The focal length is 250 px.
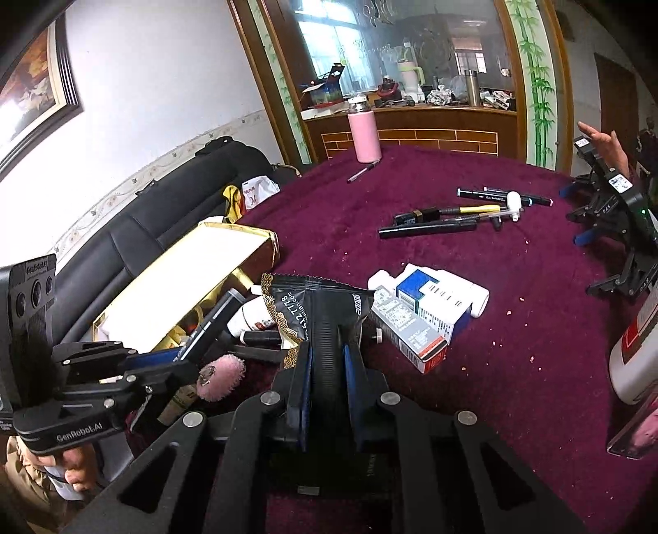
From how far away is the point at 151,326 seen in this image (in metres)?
0.291

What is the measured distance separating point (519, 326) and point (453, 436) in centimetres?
20.7

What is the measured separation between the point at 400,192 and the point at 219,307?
404 mm

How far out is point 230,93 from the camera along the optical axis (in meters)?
1.298

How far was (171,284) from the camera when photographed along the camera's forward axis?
36.0 cm

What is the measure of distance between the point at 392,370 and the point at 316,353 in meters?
0.121

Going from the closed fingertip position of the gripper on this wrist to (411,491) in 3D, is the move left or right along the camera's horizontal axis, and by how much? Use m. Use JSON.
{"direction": "right", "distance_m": 0.018}

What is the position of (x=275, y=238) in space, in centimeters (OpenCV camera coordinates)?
(-6.9, -6.3, 34.3)

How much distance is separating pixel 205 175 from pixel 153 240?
1.535 feet

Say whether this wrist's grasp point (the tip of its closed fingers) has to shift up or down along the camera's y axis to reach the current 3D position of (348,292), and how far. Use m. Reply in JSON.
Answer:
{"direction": "up", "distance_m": 0.032}

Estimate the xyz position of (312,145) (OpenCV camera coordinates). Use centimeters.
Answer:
(-7.9, -88.5, 143.6)

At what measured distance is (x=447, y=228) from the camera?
32.3 cm

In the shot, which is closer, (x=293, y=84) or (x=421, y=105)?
(x=421, y=105)

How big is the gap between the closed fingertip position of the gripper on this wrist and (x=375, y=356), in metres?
0.110

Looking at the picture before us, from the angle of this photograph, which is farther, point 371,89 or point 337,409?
point 371,89

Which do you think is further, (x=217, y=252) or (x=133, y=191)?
(x=133, y=191)

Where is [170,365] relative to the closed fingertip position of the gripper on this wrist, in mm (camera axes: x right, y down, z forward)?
(-104, 18, 10)

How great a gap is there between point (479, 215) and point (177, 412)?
1.507 feet

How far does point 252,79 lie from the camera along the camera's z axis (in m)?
1.364

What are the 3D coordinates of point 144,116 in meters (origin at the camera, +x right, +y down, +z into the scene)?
(-1.045, -0.971, 0.936)

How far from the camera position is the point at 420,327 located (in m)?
0.203

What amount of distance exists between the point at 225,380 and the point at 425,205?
1.296 ft

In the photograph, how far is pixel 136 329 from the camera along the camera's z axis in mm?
296

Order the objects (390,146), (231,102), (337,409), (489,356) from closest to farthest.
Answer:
(337,409)
(489,356)
(390,146)
(231,102)

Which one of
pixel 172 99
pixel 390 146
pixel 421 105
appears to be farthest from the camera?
pixel 172 99

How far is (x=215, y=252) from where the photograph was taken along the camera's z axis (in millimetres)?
388

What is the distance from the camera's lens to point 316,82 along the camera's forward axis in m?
1.024
